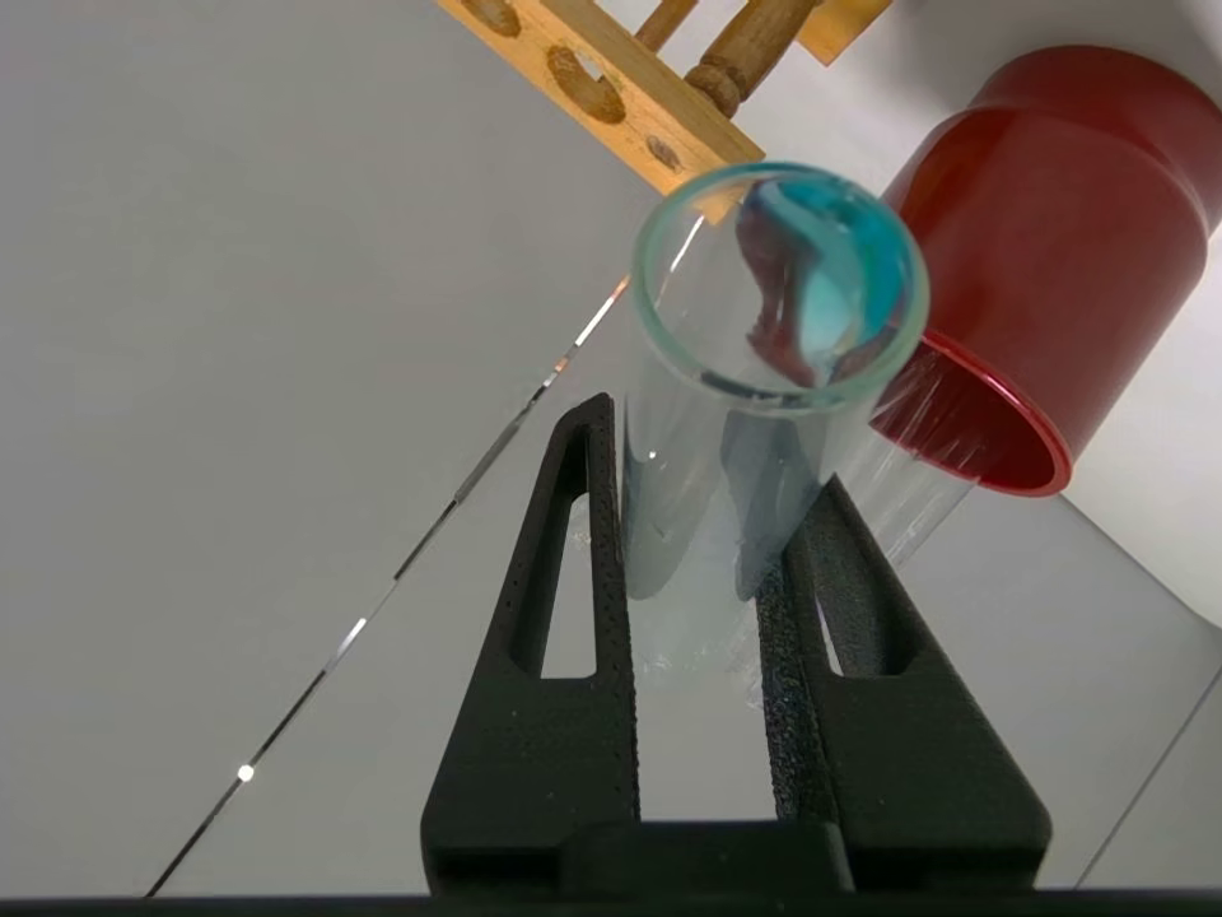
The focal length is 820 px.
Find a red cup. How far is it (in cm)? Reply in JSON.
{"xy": [1067, 243], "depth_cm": 18.3}
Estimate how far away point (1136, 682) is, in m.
0.47
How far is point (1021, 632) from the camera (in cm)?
45.5
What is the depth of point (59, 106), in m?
0.35
